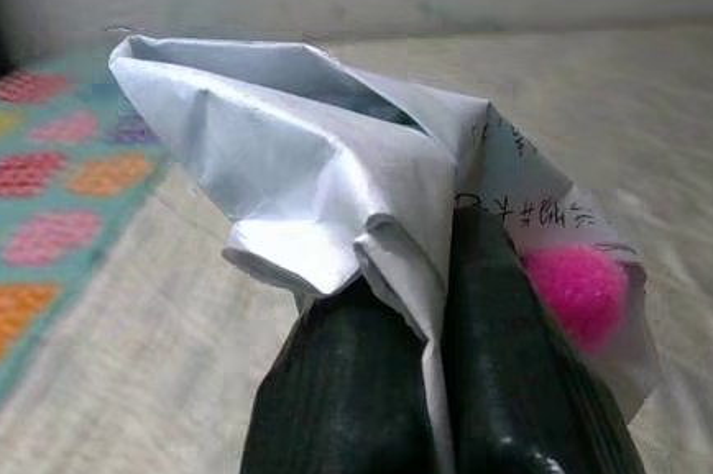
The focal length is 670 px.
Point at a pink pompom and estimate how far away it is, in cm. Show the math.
Location: (582, 284)
Edge pixels: (557, 248), (613, 328)
Size in pixels = sqrt((613 - 557)^2 + (328 - 248)^2) = 98 px
Physical size: about 1.6 cm
Distance from the camera = focal length * physical size / size in pixels = 670 * 1.6 / 98 = 10.9 cm
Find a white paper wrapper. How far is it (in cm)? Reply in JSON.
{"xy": [339, 166], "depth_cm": 7.3}
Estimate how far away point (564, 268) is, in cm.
10.8
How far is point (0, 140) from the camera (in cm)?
109.8
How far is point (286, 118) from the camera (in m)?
0.079
